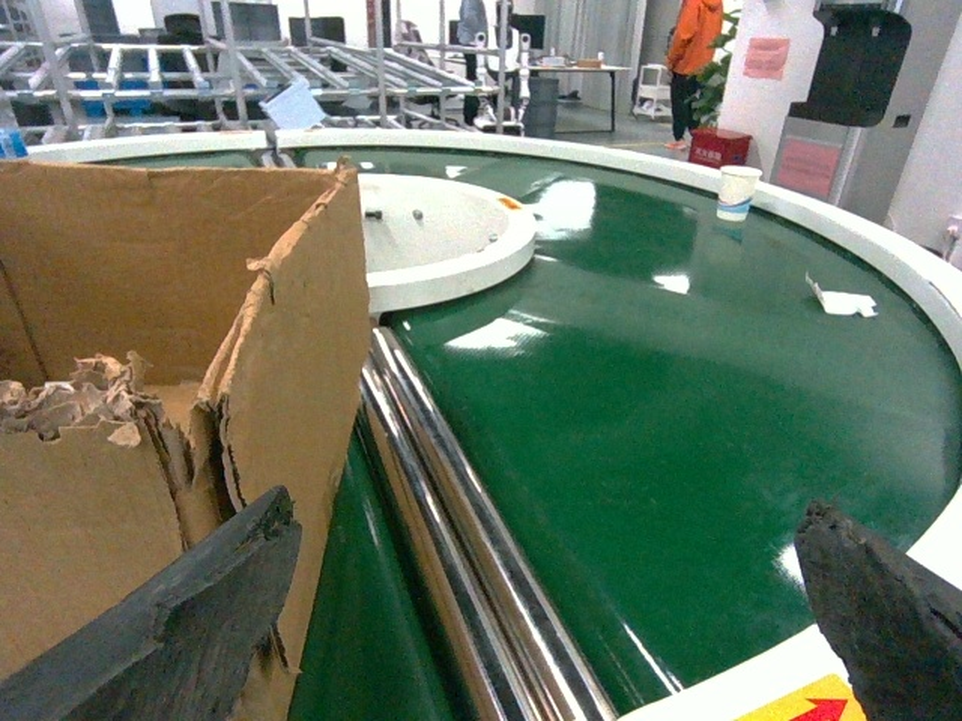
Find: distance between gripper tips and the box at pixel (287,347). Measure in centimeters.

18.7

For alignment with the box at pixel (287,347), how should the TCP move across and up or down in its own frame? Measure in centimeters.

9.9 to the left / 4.9 down

